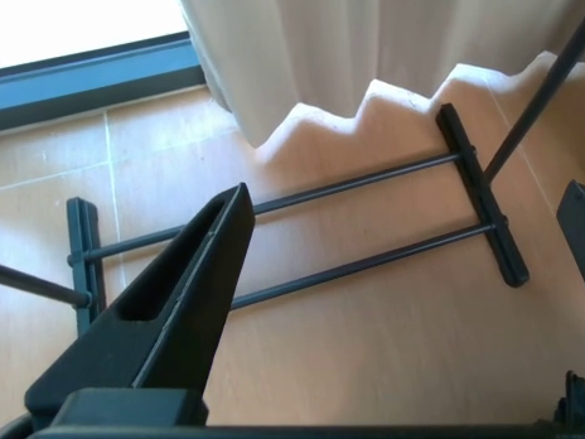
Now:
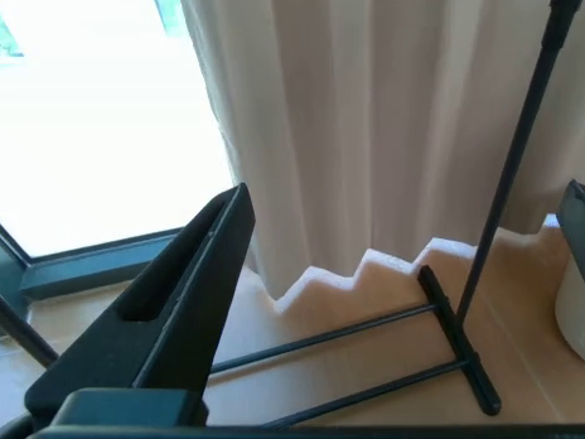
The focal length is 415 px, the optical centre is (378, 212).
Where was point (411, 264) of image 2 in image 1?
[429, 100]
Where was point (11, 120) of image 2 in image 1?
out of view
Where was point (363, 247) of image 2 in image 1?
[367, 79]
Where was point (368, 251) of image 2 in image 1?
[374, 83]
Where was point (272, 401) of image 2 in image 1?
[258, 266]
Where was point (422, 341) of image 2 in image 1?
[439, 198]
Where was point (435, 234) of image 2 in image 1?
[462, 59]
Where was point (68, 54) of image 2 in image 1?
out of view
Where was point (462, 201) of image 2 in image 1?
[506, 11]
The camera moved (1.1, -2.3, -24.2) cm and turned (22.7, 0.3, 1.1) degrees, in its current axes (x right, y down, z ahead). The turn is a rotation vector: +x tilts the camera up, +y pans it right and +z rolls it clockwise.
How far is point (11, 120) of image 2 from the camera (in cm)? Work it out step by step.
Same point in image 1: out of view, so can't triangulate
Depth by eye ~ 85.6 cm
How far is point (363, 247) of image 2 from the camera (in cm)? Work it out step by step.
Same point in image 1: (367, 79)
Lens distortion: small
With the camera's turn undone = (367, 79) rotated by (-22.7, -0.3, -1.1) degrees = (364, 248)
Parallax in x = 364 - 363 = 1 px, too small to triangulate
Depth by eye ~ 113.0 cm
